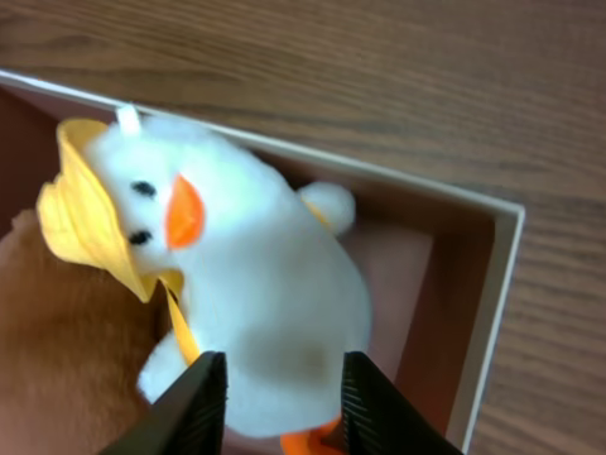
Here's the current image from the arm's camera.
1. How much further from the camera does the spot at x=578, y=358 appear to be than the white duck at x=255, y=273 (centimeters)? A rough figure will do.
7 cm
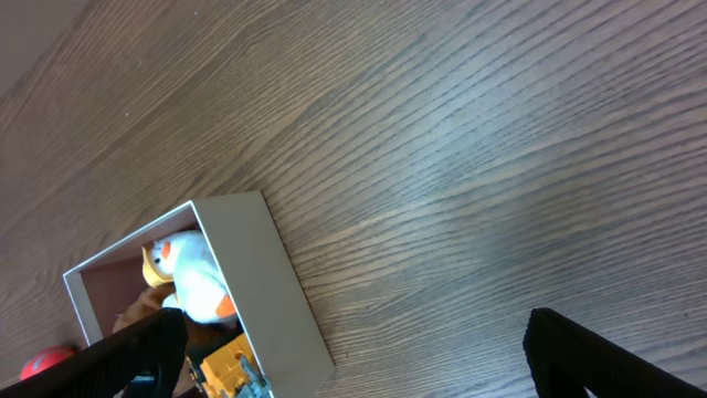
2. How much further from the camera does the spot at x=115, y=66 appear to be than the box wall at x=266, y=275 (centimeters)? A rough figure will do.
10 cm
